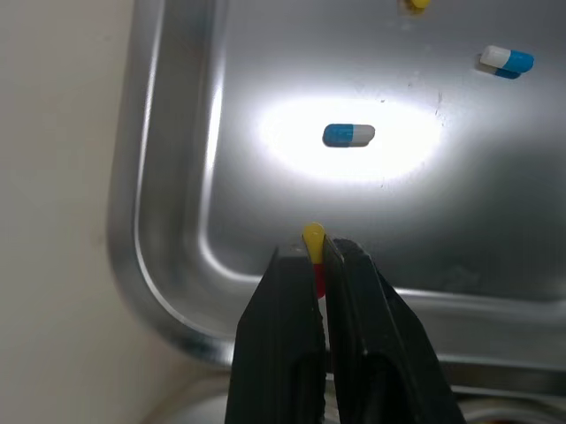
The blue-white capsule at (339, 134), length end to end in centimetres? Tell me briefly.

Estimated 2.2 cm.

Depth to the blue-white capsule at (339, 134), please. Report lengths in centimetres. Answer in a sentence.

The blue-white capsule at (339, 134) sits about 14.4 cm away.

